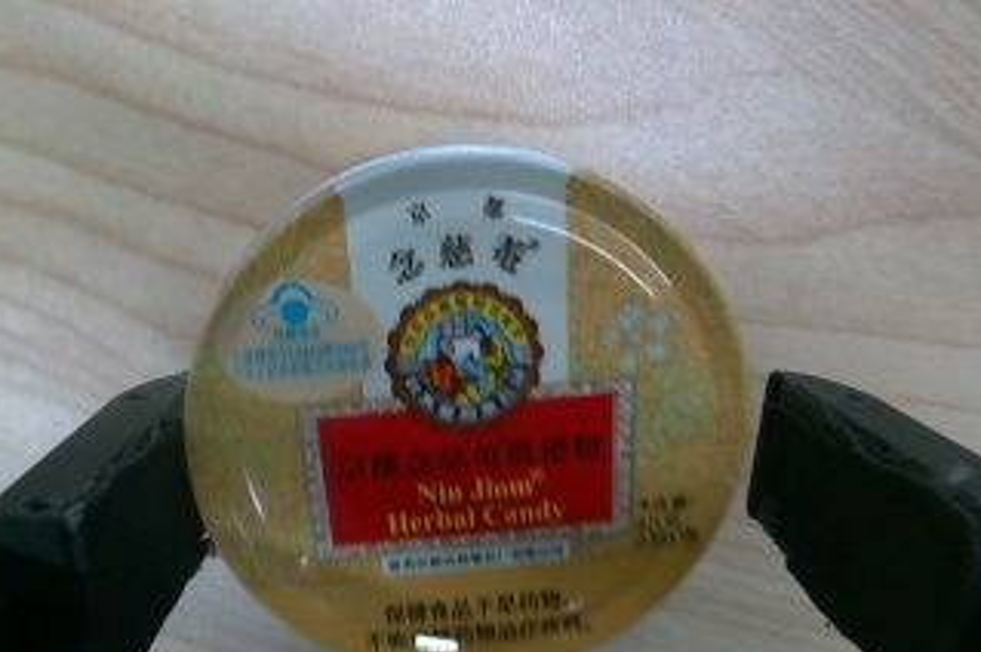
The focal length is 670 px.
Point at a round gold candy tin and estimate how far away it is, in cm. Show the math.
Location: (465, 410)
Edges: (186, 412), (745, 412)
Size in pixels = 745 − 186 = 559 px
Real size ≈ 6.6 cm
Distance = focal length × real size / size in pixels = 670 × 6.6 / 559 = 7.9 cm
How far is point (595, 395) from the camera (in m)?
0.080
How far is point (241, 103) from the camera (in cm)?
9.0
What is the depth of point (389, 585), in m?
0.087
